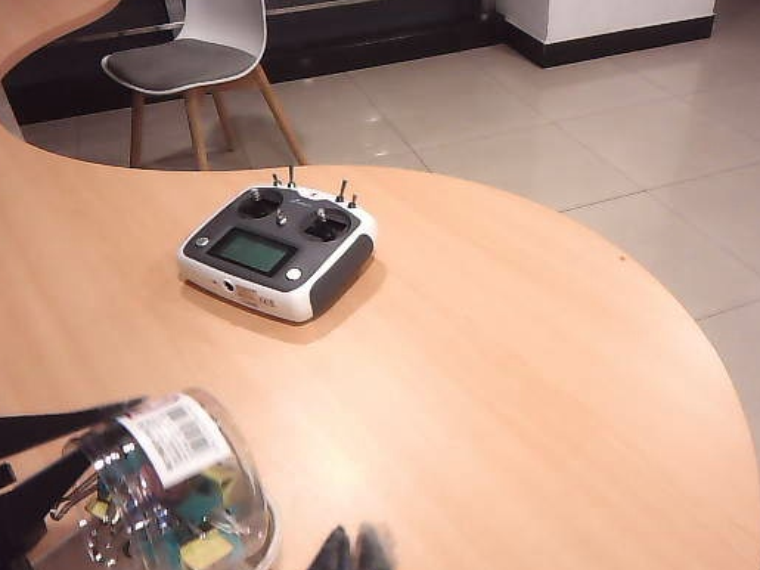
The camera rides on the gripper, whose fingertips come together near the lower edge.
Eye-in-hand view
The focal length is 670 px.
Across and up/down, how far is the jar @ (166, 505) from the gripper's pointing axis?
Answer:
You'd move 11 cm left and 18 cm down.
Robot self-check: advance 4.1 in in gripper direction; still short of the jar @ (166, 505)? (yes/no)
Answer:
yes
